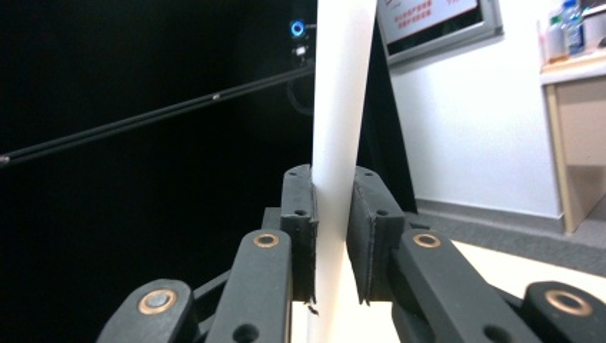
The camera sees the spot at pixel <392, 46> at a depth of 1.64 meters.
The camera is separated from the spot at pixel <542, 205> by 1.38 meters.
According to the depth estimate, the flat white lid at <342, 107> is 0.08 meters from the camera.
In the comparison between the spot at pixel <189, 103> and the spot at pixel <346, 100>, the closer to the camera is the spot at pixel <346, 100>.
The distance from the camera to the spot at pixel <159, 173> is 1.22 meters.
